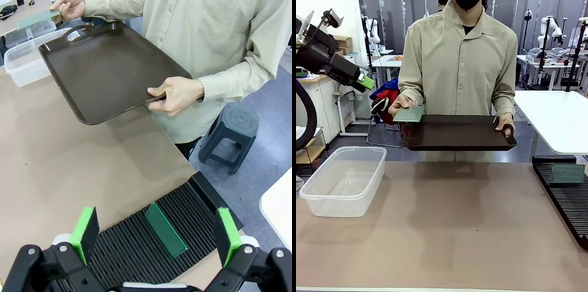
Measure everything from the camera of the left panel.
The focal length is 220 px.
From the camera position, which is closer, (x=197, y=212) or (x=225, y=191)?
(x=197, y=212)

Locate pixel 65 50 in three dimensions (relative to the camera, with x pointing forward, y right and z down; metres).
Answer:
(0.599, -0.248, -0.295)

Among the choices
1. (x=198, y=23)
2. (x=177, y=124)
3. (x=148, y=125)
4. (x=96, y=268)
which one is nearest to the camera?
(x=96, y=268)

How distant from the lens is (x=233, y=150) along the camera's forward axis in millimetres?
1655

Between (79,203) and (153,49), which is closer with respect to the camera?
(79,203)

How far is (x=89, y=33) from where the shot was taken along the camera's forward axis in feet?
2.113

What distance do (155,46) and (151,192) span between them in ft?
1.397

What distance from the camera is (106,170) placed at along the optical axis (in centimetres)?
57.4

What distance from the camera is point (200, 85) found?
46.7 centimetres

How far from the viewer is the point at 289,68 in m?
2.567

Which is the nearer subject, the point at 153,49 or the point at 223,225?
the point at 223,225

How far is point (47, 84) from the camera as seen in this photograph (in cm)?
75.9

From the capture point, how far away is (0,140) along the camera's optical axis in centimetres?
60.4

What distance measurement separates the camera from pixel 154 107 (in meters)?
0.475

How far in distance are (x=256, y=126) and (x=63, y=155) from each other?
48.88 inches

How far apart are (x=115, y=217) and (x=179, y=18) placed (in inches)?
21.16

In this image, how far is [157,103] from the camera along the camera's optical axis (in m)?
0.473

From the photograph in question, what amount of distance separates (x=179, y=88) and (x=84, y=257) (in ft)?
1.339

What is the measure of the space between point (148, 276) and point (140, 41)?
0.647 m

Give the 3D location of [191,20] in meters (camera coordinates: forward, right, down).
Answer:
(0.481, 0.114, -0.320)

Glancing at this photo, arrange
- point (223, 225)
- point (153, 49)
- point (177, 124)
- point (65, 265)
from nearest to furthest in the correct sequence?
point (65, 265) < point (223, 225) < point (153, 49) < point (177, 124)

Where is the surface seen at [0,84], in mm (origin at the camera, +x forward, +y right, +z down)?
(754, -619, -262)

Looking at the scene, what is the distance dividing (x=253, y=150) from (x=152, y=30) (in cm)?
145.9
